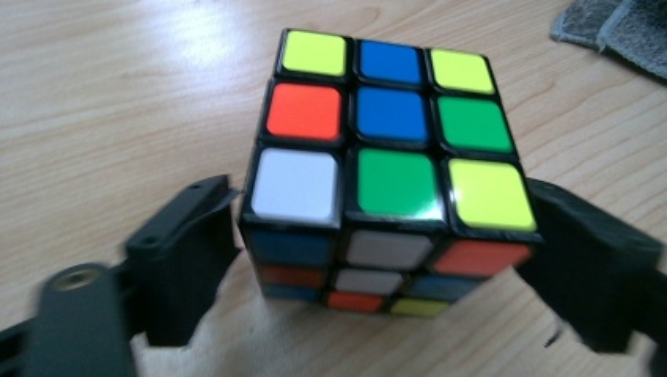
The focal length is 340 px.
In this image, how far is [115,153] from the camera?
13.1cm

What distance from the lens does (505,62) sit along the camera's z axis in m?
0.184

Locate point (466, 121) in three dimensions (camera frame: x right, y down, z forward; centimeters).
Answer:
(2.8, -1.4, 7.1)

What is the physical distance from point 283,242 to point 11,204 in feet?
0.377

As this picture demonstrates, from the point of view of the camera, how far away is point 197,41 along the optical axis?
6.66 inches

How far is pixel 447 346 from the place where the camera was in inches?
4.13

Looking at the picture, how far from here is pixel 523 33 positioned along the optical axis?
200 mm

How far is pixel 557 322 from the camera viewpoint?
112 millimetres

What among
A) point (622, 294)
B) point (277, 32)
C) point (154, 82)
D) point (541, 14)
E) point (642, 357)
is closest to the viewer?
point (622, 294)

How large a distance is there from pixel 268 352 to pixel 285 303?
15 mm

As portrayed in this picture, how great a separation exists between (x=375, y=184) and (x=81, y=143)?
12.8 centimetres

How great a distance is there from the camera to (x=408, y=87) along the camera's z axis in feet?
0.246

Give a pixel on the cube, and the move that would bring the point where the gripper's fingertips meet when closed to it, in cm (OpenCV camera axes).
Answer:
[389, 168], offset (0.1, -1.1, -5.0)

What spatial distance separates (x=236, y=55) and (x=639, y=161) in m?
0.194

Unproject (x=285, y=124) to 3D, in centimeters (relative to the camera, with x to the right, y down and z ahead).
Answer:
(-0.9, -1.2, 6.7)

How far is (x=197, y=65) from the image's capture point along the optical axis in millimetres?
160

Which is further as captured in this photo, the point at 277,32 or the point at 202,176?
the point at 277,32

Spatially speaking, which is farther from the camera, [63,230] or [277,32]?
[277,32]
